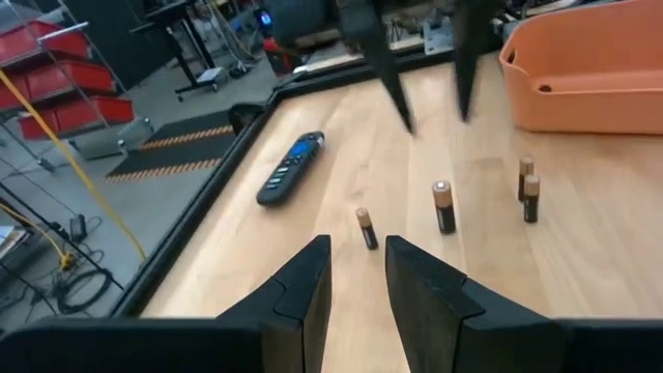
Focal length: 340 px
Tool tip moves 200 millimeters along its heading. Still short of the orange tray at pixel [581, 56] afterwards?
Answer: yes
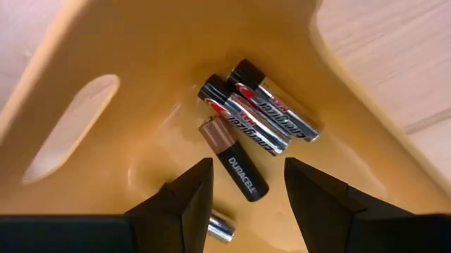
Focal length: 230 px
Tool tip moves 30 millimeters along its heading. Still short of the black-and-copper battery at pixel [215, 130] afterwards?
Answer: no
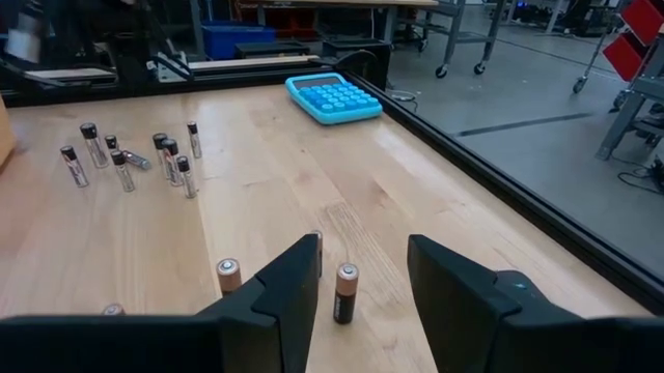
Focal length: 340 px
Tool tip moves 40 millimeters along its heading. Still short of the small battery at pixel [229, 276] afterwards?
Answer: yes
